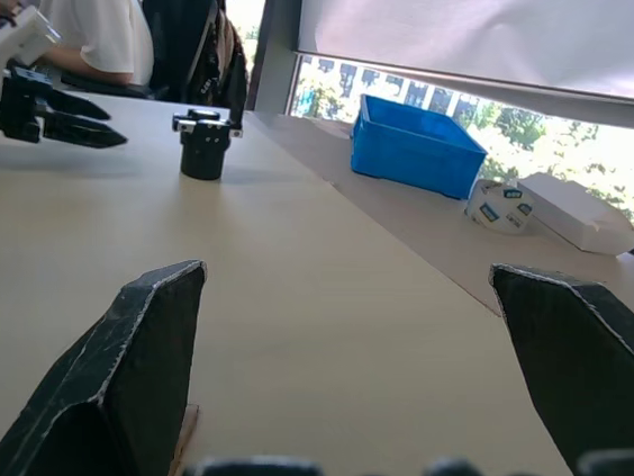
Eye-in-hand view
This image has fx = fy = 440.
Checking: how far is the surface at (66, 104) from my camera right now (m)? The depth is 0.423 meters.
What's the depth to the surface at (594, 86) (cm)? Roughly 89.1 centimeters from the viewpoint.
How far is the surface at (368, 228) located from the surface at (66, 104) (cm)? They're about 32.1 centimeters apart.
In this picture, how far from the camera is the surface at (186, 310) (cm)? About 9.0 centimeters.
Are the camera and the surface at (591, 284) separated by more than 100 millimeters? No
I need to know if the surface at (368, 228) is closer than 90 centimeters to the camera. Yes
